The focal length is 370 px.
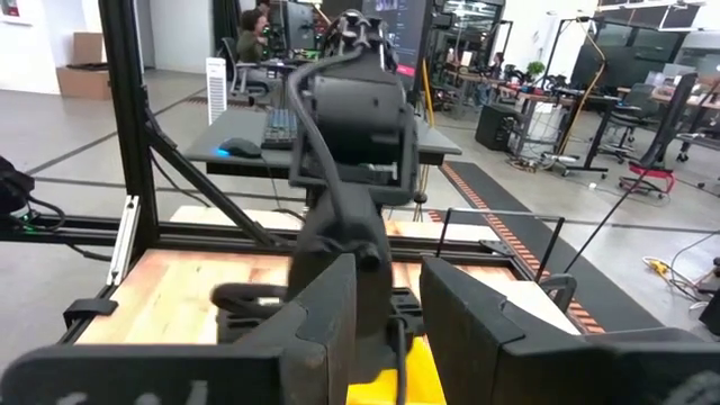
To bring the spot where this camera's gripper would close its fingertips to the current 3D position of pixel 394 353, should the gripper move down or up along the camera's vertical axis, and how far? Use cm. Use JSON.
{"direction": "down", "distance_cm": 8.8}

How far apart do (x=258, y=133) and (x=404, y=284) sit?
741 mm

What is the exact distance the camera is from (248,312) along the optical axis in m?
0.28

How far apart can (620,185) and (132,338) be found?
4618mm

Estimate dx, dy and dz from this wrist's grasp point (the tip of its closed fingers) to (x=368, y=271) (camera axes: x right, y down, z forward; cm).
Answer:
(-0.5, 1.8, 8.8)

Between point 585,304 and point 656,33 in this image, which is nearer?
point 585,304

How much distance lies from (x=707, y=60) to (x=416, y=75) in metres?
5.25

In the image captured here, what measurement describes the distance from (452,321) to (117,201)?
294.8cm

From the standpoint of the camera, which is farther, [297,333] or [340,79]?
[340,79]

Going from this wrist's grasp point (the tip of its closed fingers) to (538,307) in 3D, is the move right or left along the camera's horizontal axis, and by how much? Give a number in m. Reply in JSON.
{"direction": "right", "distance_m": 0.281}

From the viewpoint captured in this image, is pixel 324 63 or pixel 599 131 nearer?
pixel 324 63

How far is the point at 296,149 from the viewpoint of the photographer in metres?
0.25

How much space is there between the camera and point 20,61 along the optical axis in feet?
14.24

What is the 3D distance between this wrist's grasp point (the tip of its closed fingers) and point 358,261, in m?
0.09

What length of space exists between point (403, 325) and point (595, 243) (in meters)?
3.03

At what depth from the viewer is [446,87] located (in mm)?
5153

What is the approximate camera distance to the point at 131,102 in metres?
0.56

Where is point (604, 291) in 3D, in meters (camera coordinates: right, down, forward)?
(1.480, 0.525, 2.162)

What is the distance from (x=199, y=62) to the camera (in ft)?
17.71

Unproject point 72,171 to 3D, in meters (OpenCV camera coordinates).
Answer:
(-2.243, -0.259, 2.831)

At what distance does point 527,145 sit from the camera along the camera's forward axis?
167.10 inches

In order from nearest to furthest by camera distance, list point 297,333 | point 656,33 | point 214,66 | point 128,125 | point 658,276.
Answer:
1. point 297,333
2. point 128,125
3. point 658,276
4. point 214,66
5. point 656,33

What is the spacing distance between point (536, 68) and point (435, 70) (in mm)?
1310

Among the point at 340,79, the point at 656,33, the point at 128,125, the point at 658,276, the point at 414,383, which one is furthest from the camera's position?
the point at 656,33

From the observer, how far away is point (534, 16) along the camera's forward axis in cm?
450.3

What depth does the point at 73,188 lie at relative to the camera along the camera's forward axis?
2.60 metres

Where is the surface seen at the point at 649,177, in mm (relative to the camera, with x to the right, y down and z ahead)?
(3065, -287, 3783)
